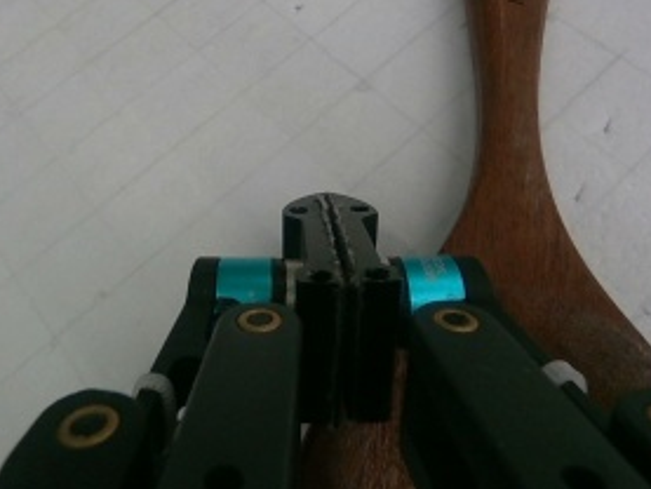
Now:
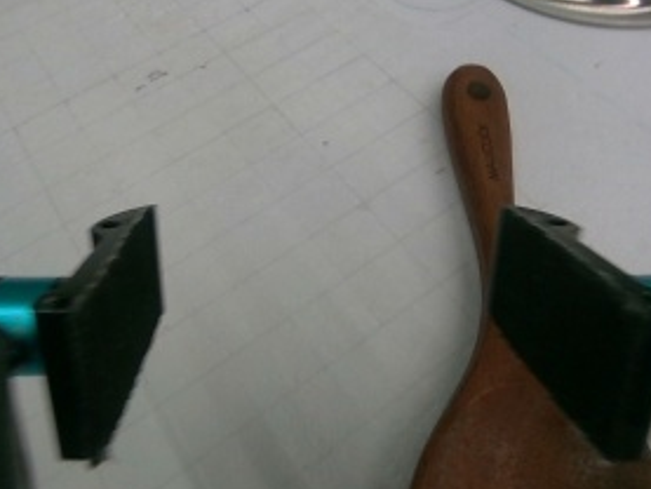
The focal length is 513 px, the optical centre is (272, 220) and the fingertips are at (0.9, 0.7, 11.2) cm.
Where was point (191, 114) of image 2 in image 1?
out of view
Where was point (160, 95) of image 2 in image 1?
out of view
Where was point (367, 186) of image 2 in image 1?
[366, 58]
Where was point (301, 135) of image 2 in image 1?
[264, 0]
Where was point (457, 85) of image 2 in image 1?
out of view
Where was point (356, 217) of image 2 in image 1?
[354, 103]
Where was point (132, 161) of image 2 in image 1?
[33, 69]
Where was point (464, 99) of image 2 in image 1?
out of view
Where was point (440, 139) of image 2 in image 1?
out of view
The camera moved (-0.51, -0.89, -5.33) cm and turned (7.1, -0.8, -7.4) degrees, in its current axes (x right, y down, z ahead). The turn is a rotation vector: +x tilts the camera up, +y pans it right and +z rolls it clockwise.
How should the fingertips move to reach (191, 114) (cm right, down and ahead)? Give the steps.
Match in image 1: out of view, so can't triangulate
Depth by eye: about 21.1 cm
Right of the camera = (x - centre x) * depth / focal length = (191 - 272) * 21.1 / 513 = -3.3 cm
Down from the camera = (y - centre y) * depth / focal length = (114 - 220) * 21.1 / 513 = -4.4 cm
From the fingertips = (right, down, depth) - fingertips = (-3.3, -4.4, 21.1) - (0.9, 0.7, 11.2) = (-4.2, -5.1, 9.9) cm
If I closed now, would that point be between the fingertips? no
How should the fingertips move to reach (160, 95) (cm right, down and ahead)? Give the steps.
Match in image 1: out of view, so can't triangulate
Depth by eye: about 21.7 cm
Right of the camera = (x - centre x) * depth / focal length = (160 - 272) * 21.7 / 513 = -4.7 cm
Down from the camera = (y - centre y) * depth / focal length = (95 - 220) * 21.7 / 513 = -5.3 cm
From the fingertips = (right, down, depth) - fingertips = (-4.7, -5.3, 21.7) - (0.9, 0.7, 11.2) = (-5.6, -6.0, 10.5) cm
If I closed now, would that point be between the fingertips? no
